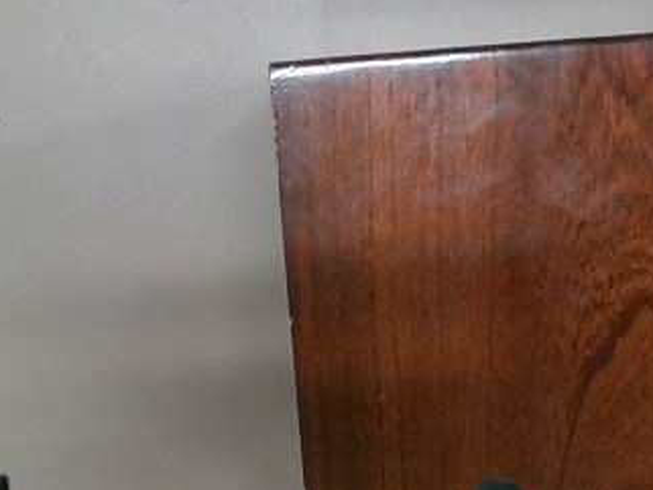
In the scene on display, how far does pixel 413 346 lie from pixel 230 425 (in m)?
0.263

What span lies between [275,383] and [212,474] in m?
0.084

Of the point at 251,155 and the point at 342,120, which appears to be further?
the point at 251,155

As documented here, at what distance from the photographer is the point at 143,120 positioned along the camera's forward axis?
0.539m

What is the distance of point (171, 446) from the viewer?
0.580 meters

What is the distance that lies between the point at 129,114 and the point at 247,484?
282 millimetres

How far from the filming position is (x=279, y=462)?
58.5 cm

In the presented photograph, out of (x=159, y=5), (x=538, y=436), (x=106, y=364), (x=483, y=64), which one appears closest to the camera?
(x=483, y=64)

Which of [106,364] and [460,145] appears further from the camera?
[106,364]

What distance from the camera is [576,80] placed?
0.339 metres

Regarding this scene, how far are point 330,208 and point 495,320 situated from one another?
8.9 centimetres

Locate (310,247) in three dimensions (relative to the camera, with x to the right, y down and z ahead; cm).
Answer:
(-0.7, 0.1, 34.6)

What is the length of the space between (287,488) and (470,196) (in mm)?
328

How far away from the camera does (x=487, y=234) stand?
348mm

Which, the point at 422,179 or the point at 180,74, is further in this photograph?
the point at 180,74

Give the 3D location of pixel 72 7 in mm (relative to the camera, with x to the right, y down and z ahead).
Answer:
(-174, -163, 524)

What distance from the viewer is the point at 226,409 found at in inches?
22.70

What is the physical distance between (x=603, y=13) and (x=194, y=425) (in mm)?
409

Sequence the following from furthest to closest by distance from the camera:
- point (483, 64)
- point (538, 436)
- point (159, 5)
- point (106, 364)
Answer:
point (106, 364) > point (159, 5) > point (538, 436) > point (483, 64)

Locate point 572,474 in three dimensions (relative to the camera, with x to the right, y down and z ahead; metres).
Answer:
(0.112, 0.104, 0.369)

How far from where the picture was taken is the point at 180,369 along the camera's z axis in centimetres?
57.0

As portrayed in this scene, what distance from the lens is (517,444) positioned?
36.5cm

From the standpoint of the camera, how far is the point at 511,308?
0.354m
